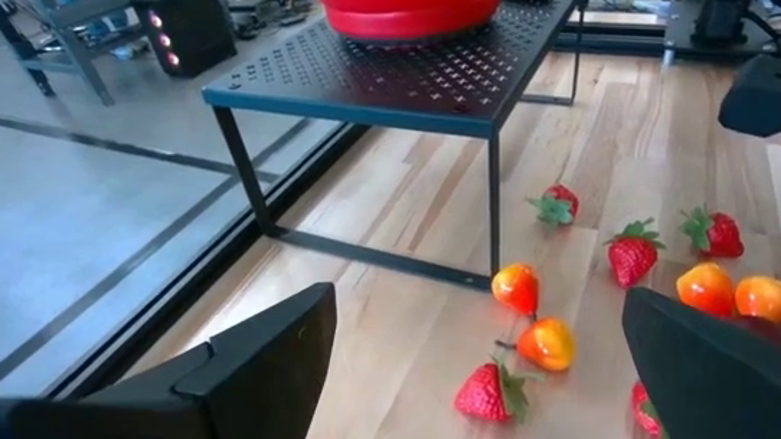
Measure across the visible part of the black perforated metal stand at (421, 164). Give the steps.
Actual size ≈ 17.7 cm
Edges: (398, 49), (445, 281)
Size in the image = √((445 − 398)² + (281 − 49)²) = 237 px
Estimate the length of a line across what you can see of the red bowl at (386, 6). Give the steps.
Actual size ≈ 13.0 cm
Edges: (324, 6), (497, 6)
Size in the image = 497 − 324 = 173 px
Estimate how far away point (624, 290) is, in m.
0.331
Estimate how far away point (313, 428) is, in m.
0.273
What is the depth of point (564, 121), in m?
0.521
